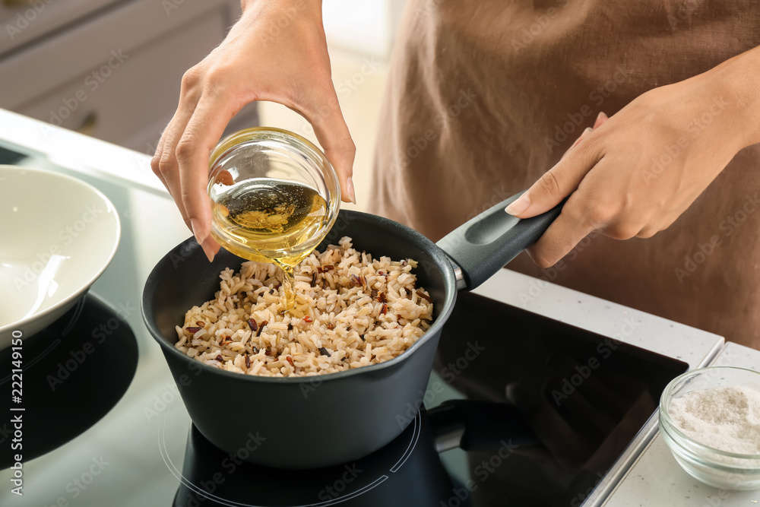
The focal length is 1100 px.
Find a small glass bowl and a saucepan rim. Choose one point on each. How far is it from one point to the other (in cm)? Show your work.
Small glass bowl: pixel (270, 165), depth ~ 67.6 cm
Saucepan rim: pixel (332, 376), depth ~ 54.4 cm
Gap across the image ~ 12.3 cm
Depth gap = 67.6 - 54.4 = 13.2 cm
Straight-line distance = sqrt(gap across the image**2 + depth gap**2) = sqrt(12.3**2 + 13.2**2) = 18.0 cm
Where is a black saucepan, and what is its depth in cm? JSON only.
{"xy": [330, 396], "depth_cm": 56.0}
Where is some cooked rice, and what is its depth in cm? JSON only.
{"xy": [318, 321], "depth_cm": 63.6}
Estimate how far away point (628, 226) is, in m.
0.695
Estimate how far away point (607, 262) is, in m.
0.820
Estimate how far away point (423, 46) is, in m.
0.860
